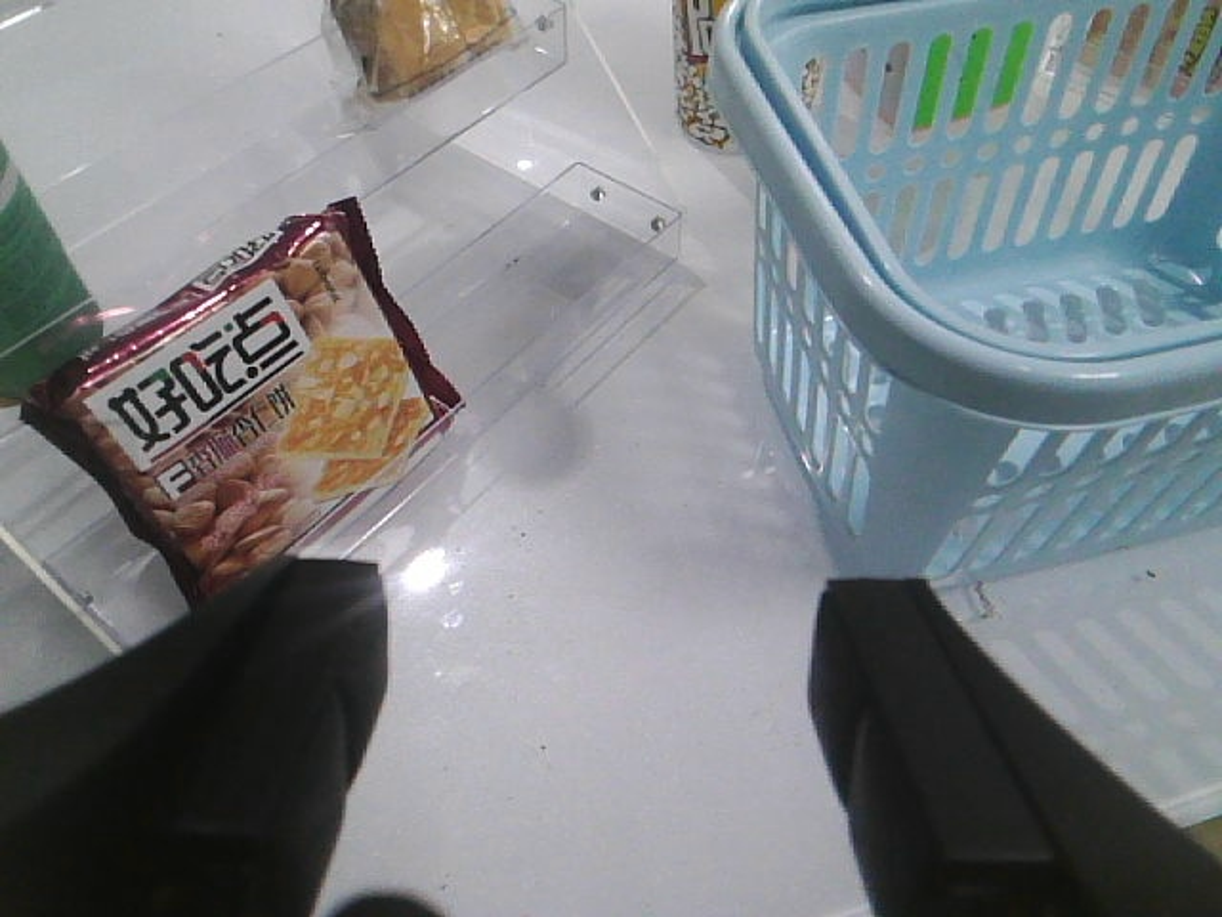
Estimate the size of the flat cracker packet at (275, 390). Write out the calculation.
Actual size ≈ 13.6 cm
Edges: (115, 502), (398, 306)
Size in the image = √((398 - 115)² + (502 - 306)²) = 344 px
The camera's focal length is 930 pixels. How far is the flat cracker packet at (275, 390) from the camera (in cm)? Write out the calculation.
Distance = focal length · actual size / size in the image = 930 · 13.6 / 344 = 36.8 cm
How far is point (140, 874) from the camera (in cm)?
7.3
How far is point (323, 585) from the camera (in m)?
0.108
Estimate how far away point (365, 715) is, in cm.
10.7
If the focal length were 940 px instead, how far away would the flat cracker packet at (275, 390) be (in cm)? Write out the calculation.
Distance = focal length · actual size / size in the image = 940 · 13.6 / 344 = 37.2 cm
